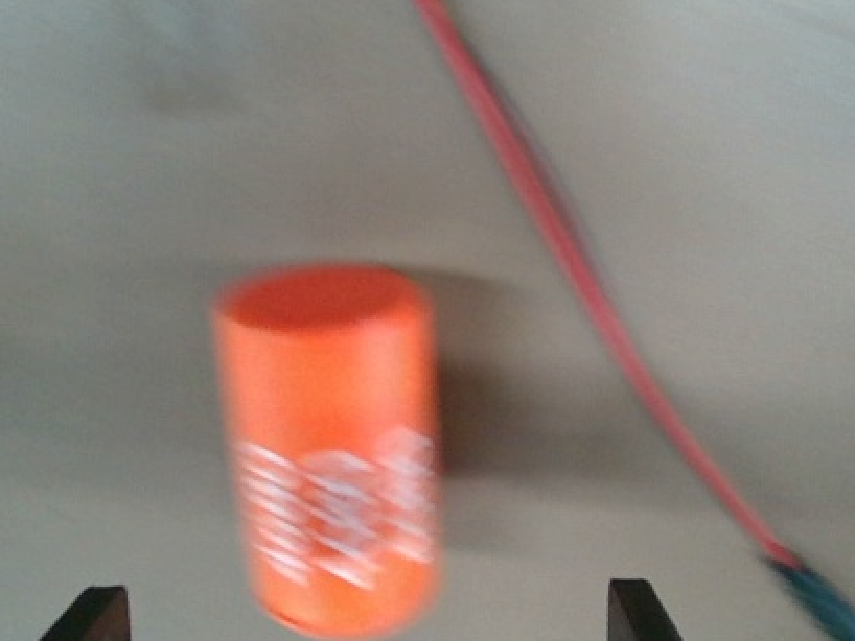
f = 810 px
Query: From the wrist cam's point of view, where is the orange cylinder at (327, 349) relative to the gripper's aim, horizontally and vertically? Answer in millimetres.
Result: Left: 10 millimetres and up: 50 millimetres.
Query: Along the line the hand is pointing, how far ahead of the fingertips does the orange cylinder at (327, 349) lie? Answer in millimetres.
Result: 12 millimetres.
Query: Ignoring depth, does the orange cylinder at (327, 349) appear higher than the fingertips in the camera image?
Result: Yes.
